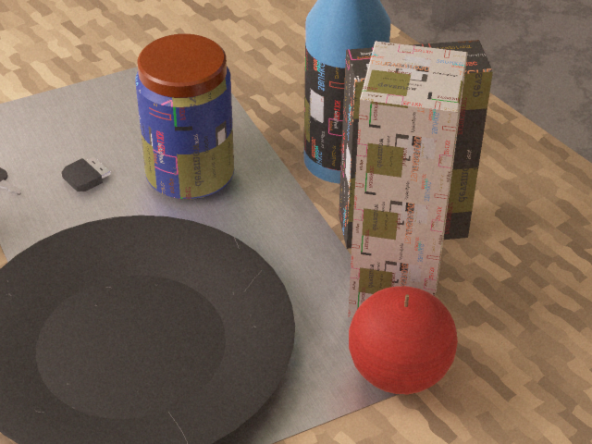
[INFO] Euclidean the jar at (185, 116)–the plate at (139, 334) (cm): 18
[INFO] depth at the plate at (139, 334) (cm): 89
[INFO] sensor-to-jar at (185, 116) distance (cm): 94
[INFO] range delta the point at (7, 184) minus the box at (403, 167) (cm): 22
[INFO] the point at (223, 111) depth value (cm): 96
